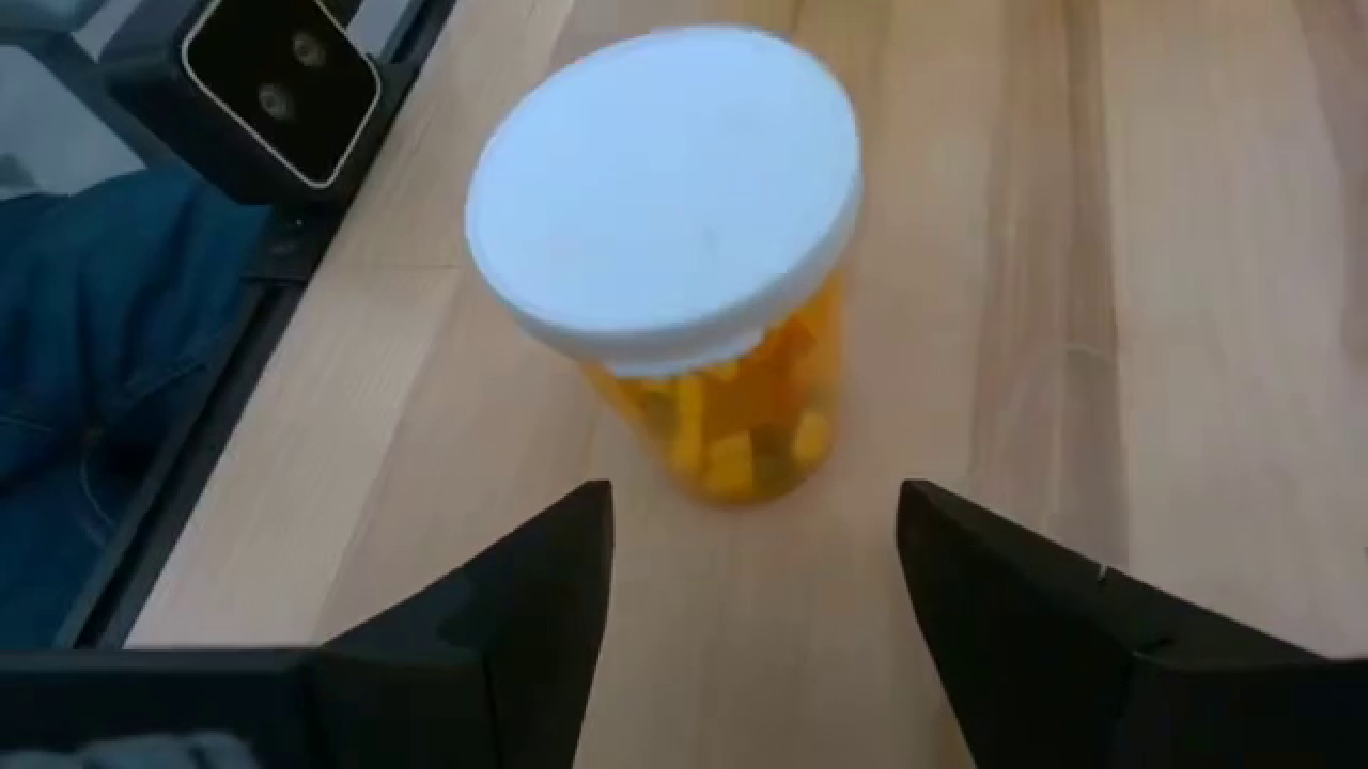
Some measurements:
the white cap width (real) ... 44mm.
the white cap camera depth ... 74mm.
